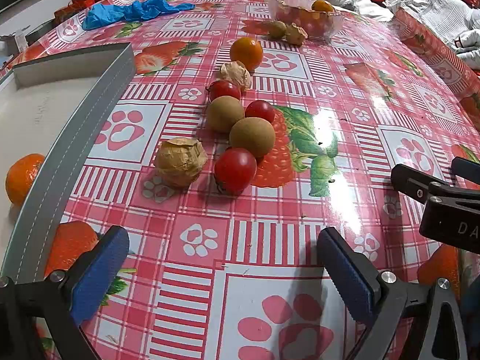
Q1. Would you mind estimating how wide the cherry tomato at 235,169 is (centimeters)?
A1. 2.5 centimeters

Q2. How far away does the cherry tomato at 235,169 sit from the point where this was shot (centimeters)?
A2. 12.1 centimeters

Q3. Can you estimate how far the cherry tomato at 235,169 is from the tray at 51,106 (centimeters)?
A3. 20.3 centimeters

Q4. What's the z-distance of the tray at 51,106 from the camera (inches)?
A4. 7.1 inches

